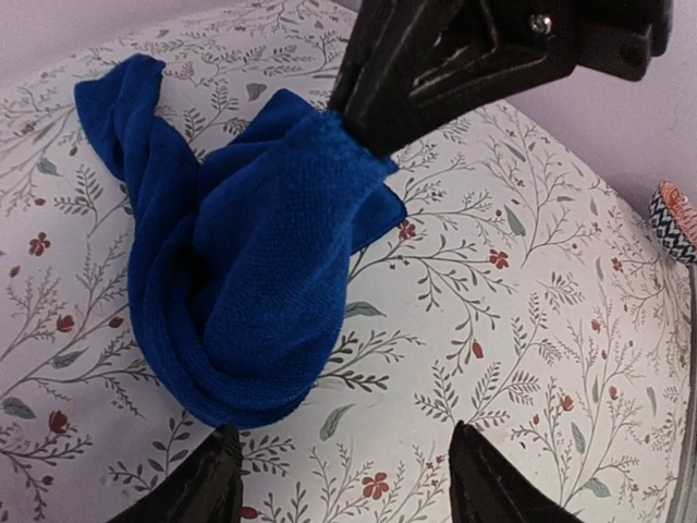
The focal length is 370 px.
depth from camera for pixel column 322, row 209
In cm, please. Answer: 8.2 centimeters
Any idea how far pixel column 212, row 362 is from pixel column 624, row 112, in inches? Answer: 20.6 inches
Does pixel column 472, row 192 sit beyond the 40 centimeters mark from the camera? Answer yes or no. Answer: No
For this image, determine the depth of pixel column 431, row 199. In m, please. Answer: 0.276 meters
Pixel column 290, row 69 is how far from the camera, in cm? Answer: 33.5 centimeters
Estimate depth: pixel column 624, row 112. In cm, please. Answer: 36.1 centimeters
